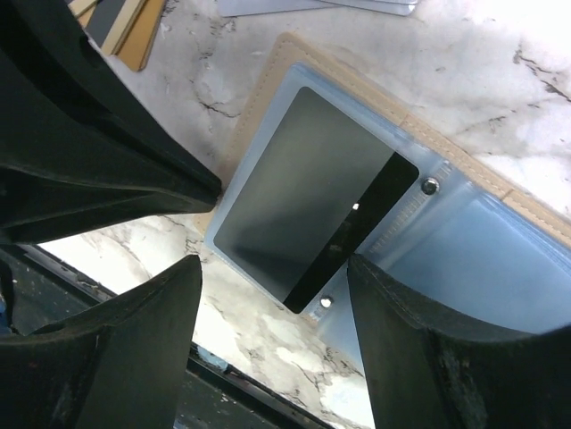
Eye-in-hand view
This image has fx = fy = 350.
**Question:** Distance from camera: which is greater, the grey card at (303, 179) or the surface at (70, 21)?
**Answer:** The grey card at (303, 179) is the farther one.

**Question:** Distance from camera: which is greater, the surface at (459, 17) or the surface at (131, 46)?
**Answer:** The surface at (131, 46) is the farther one.

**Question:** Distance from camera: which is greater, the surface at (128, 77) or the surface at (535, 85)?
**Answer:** The surface at (128, 77) is the farther one.

